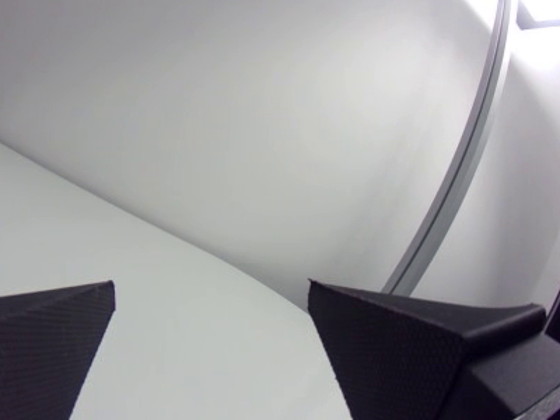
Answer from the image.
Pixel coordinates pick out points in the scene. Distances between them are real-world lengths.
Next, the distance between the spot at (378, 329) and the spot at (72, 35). About 86.0 centimetres
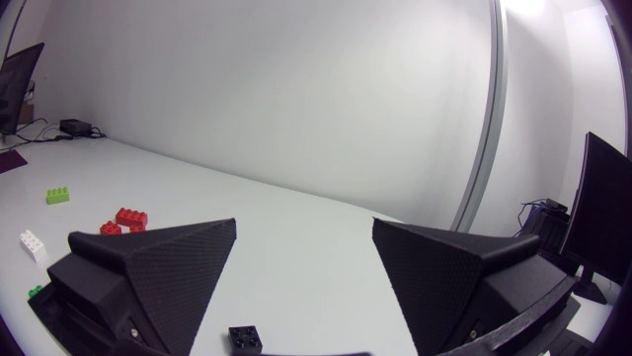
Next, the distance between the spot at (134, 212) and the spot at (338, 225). About 48.9 centimetres
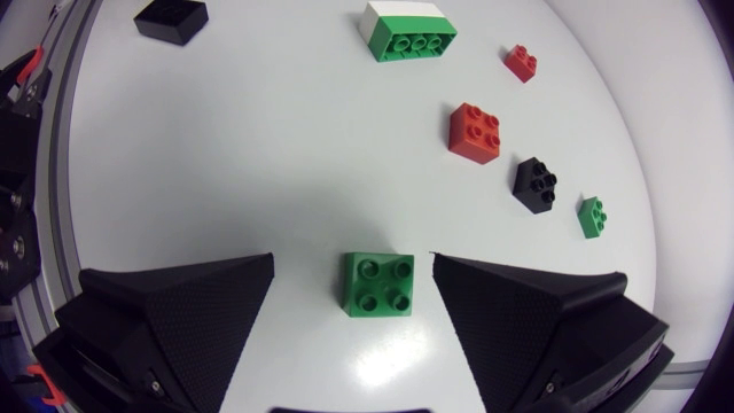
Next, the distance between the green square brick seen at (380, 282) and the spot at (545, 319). About 8.1 centimetres
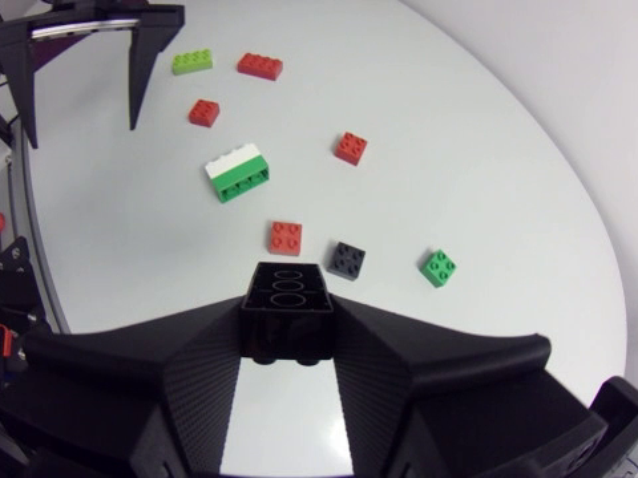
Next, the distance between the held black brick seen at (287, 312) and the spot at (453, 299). About 30.1 centimetres
